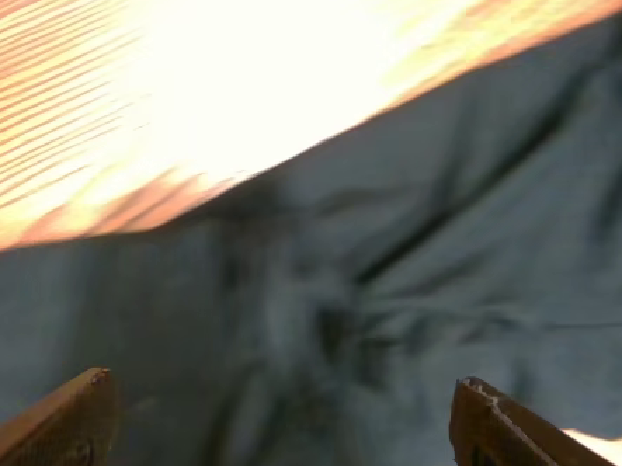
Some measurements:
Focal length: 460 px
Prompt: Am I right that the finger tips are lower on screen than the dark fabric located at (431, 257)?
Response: Yep.

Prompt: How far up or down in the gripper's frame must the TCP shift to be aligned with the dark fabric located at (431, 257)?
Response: 4.9 cm down.

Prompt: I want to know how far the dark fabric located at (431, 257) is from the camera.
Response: 24.7 cm.

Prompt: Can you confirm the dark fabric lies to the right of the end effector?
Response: Yep.

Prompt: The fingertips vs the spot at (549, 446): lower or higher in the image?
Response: Higher.

